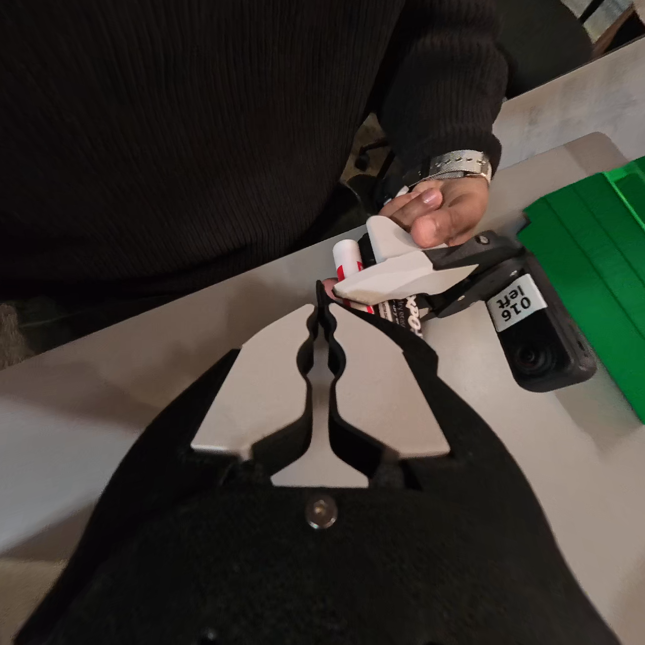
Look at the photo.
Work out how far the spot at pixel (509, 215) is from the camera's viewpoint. 35.9 centimeters
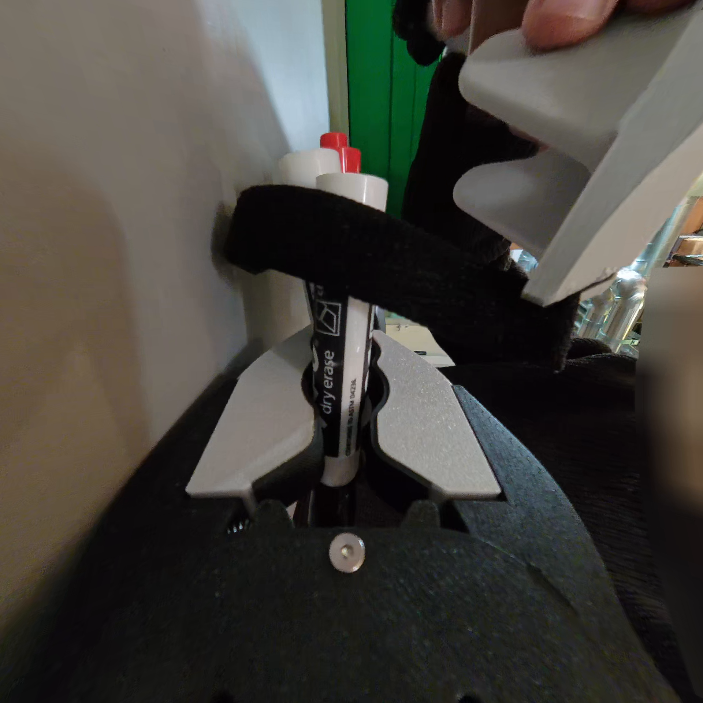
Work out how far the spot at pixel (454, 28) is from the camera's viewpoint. 11.2 centimeters
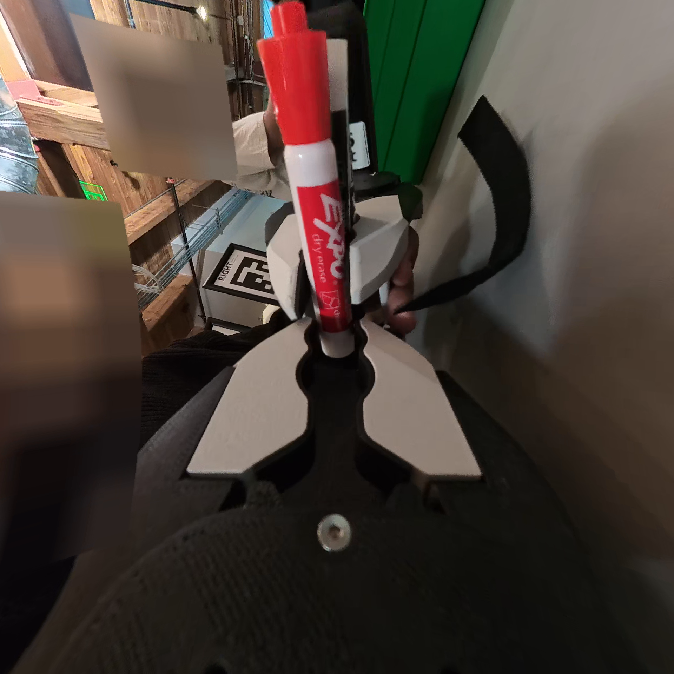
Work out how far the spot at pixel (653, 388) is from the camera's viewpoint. 6.8 centimeters
